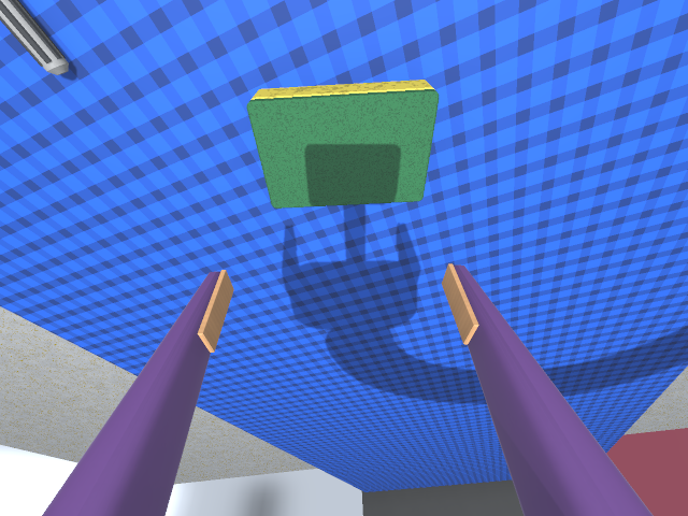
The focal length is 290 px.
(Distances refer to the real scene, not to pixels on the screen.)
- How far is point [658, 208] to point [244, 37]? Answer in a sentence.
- Point [658, 208] and point [244, 37] are 308 mm apart.
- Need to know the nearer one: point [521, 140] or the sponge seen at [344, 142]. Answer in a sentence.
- Between the sponge seen at [344, 142] and point [521, 140], the nearer to the camera turns out to be the sponge seen at [344, 142].
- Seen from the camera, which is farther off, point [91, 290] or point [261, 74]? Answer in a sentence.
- Of point [91, 290] and point [261, 74], the more distant from the viewpoint is point [91, 290].
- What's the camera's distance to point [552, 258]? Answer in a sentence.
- Relative to the camera, point [552, 258] sits at a depth of 254 mm.
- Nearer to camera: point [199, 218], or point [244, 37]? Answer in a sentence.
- In the comparison between point [199, 218] and point [244, 37], the closer to the camera is point [244, 37].
